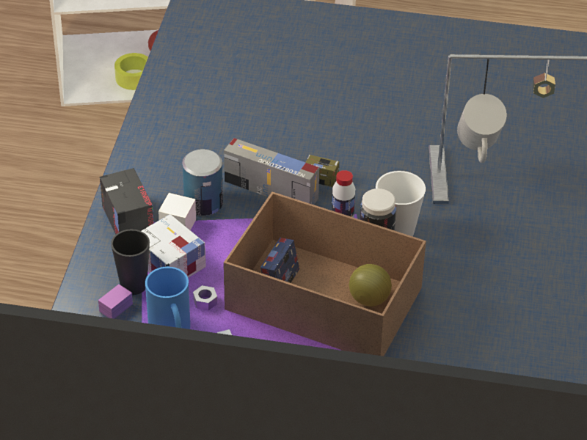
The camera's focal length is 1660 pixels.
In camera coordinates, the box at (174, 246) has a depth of 9.8 feet.
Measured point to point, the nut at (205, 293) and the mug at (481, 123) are 2.0 feet apart.
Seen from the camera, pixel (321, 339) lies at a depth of 9.5 feet.
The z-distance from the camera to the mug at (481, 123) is 10.1 feet.
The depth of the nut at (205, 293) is 9.8 feet.
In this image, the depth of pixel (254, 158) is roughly 10.3 feet.
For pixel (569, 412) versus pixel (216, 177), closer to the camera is pixel (569, 412).
